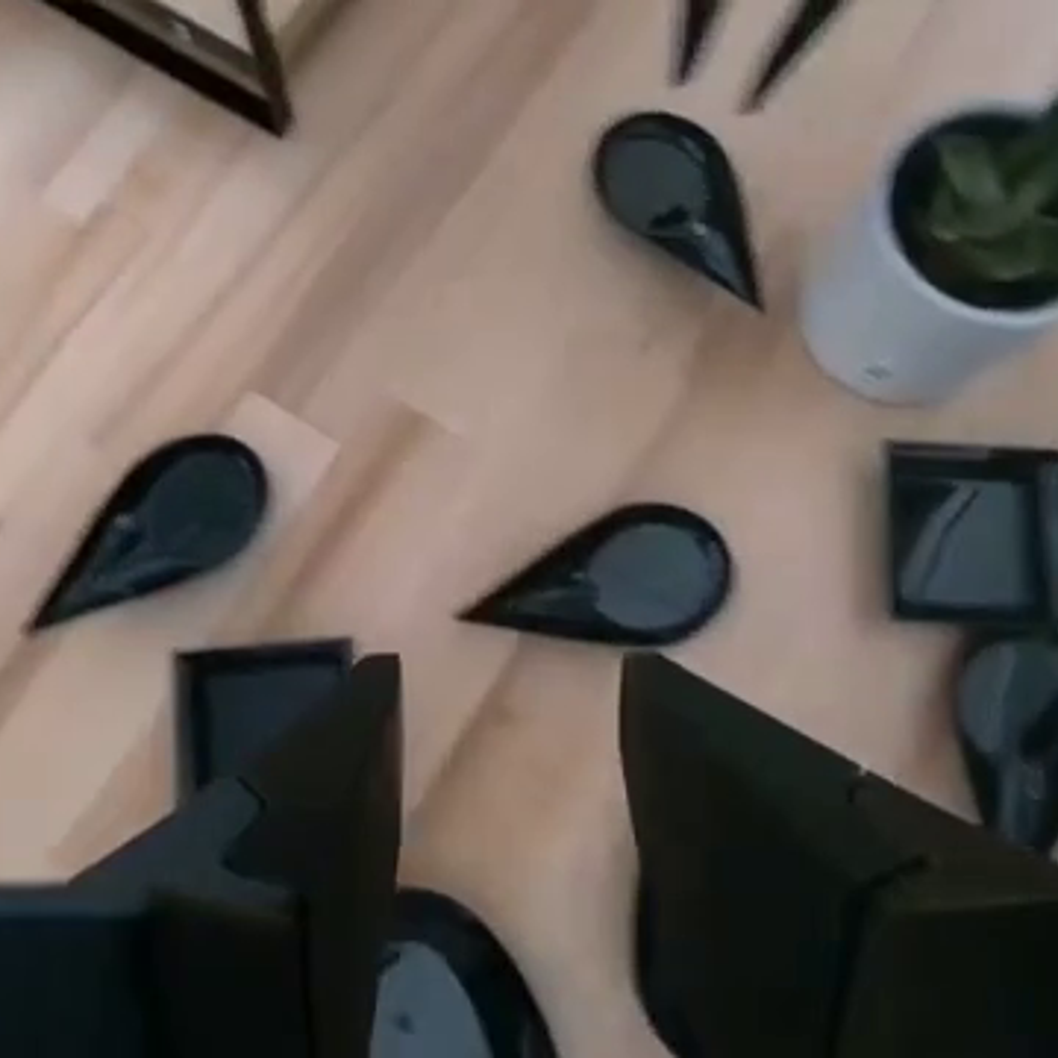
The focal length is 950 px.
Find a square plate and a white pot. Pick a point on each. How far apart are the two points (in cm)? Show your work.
Square plate: pixel (974, 498), depth: about 33.0 cm
White pot: pixel (903, 342), depth: about 30.3 cm
Difference across the image: about 6.2 cm
Depth difference = 33.0 - 30.3 = 2.7 cm
Total distance = sqrt(difference across the image^2 + depth difference^2) = sqrt(6.2^2 + 2.7^2) = 6.8 cm
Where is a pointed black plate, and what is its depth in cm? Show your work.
Position in the image: (183, 512)
Edge pixels: (65, 569), (262, 470)
Apparent span = sqrt((262 - 65)^2 + (569 - 470)^2) = 220 px
Real span: about 7.6 cm
Distance = focal length * real span / apparent span = 950 * 7.6 / 220 = 32.8 cm
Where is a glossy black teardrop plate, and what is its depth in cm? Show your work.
Position in the image: (630, 586)
Edge pixels: (515, 574), (733, 574)
Apparent span = 733 - 515 = 218 px
Real span: about 7.6 cm
Distance = focal length * real span / apparent span = 950 * 7.6 / 218 = 33.1 cm
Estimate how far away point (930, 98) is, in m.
0.37
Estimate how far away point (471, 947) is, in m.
0.30
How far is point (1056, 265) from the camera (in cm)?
27.2
